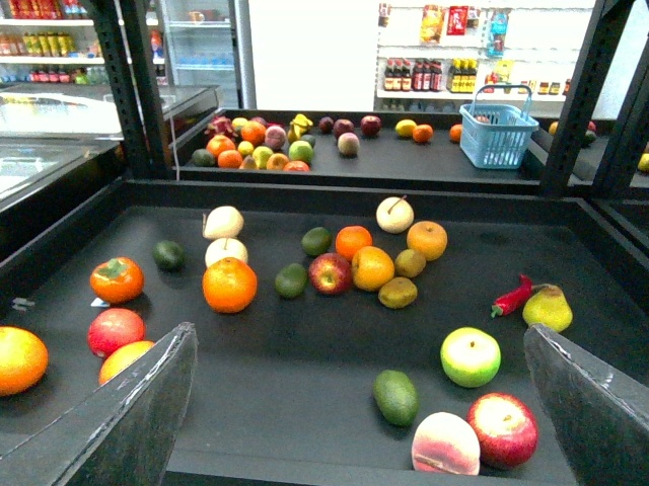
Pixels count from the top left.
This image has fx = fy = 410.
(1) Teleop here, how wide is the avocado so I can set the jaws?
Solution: about 5.7 cm
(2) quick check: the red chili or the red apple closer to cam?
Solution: the red apple
